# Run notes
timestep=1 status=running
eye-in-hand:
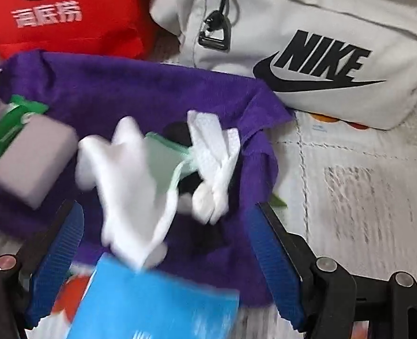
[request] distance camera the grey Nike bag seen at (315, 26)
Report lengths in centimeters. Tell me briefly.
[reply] Close to 22.9 cm.
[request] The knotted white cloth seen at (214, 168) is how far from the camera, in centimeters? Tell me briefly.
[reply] Depth: 23.5 cm.
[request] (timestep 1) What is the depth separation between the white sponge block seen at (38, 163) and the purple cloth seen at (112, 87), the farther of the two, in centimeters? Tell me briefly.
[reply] About 8.9 cm.
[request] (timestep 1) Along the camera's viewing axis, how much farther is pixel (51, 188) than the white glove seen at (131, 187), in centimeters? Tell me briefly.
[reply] About 6.1 cm further away.
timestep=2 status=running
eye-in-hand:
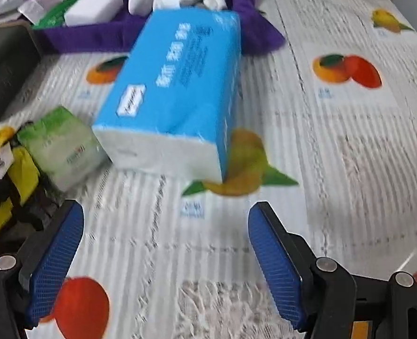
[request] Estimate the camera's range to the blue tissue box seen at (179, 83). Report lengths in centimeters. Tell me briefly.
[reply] Estimated at 19.4 cm.
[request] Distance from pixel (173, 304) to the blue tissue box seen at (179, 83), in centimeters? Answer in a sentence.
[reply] They're about 15.0 cm apart.
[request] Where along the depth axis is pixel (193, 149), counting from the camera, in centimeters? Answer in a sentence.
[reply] It's roughly 18.6 cm from the lens.
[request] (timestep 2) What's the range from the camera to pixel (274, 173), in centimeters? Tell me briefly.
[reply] Maybe 22.2 cm.
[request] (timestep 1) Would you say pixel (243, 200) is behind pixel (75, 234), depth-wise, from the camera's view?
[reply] yes
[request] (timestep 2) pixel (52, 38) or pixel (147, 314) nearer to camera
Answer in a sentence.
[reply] Pixel (147, 314) is closer to the camera.
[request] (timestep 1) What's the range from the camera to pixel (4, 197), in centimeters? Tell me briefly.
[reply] Roughly 22.4 cm from the viewpoint.
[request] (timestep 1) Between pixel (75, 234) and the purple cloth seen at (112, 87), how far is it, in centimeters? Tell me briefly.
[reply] Close to 25.1 cm.
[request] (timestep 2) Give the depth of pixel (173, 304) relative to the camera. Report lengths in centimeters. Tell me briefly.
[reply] Roughly 17.6 cm from the viewpoint.
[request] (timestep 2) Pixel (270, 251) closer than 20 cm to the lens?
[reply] yes
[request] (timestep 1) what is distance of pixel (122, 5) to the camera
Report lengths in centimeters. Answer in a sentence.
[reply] I'd estimate 26.5 cm.
